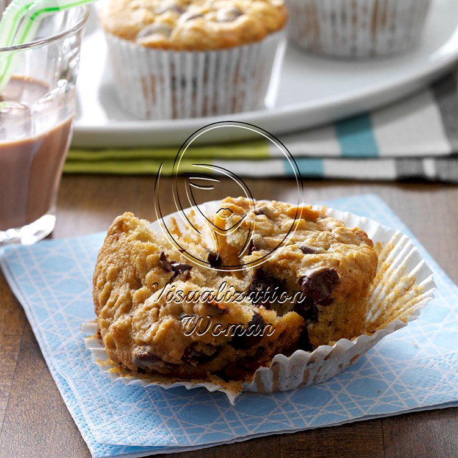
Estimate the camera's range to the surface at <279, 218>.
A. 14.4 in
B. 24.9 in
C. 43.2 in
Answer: A.
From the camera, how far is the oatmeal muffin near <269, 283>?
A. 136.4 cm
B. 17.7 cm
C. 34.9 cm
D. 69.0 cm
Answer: C.
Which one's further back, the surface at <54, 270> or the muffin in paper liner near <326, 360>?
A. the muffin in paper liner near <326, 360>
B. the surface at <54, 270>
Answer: B.
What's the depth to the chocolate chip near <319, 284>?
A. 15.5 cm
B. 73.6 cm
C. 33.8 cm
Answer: C.
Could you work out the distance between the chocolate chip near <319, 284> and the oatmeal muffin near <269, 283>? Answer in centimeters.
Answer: 1.9 cm
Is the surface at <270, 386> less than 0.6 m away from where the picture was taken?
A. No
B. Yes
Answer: B.
